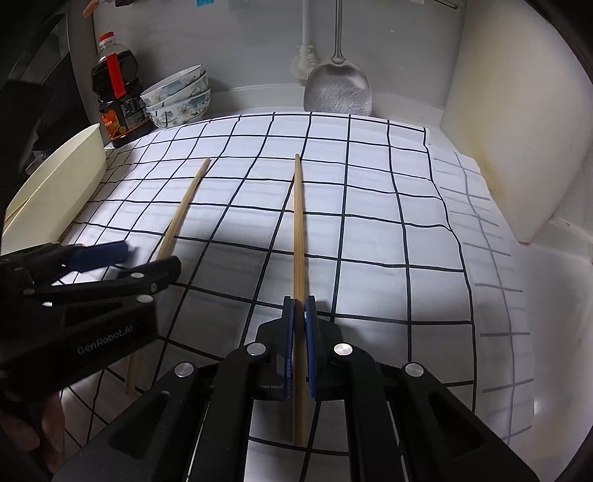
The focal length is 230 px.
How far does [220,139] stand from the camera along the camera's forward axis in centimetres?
24.7

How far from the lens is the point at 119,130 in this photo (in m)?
0.28

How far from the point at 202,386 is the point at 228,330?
6.1 centimetres

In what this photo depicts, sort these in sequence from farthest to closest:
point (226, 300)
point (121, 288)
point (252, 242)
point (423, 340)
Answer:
point (252, 242) → point (226, 300) → point (423, 340) → point (121, 288)

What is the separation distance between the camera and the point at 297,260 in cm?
14.5

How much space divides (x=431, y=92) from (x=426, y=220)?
0.30 metres

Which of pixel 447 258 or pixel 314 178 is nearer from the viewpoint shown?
pixel 447 258

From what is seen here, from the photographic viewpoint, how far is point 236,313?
0.423ft

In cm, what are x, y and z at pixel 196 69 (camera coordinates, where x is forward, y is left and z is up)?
(23.5, 15.1, 27.6)

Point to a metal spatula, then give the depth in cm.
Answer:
(336, 89), 23.6 cm

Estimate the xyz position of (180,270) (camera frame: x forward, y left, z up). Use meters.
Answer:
(0.142, 0.080, -0.012)

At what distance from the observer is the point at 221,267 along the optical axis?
0.15m

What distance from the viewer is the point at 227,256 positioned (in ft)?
0.50

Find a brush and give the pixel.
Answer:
(304,63)

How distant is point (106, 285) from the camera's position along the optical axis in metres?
0.08

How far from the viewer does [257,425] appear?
3.54 inches

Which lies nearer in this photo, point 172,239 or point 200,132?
point 172,239

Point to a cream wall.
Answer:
(519,129)

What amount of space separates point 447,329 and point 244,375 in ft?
0.39

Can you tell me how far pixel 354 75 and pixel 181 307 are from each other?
1.058 ft
